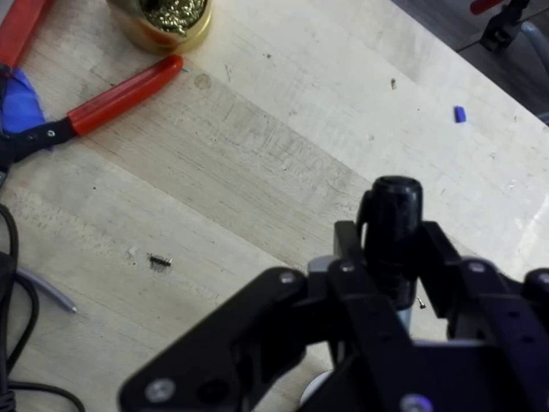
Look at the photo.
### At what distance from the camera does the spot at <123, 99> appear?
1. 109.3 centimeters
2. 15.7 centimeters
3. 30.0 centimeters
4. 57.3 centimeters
3.

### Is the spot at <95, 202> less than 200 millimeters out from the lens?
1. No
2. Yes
1.

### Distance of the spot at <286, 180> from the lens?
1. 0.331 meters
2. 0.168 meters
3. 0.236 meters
1.

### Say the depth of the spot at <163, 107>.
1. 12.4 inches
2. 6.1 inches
1.

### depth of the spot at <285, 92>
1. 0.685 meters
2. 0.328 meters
2.

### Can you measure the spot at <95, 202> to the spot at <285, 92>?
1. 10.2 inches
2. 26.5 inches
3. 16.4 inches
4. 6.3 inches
4.

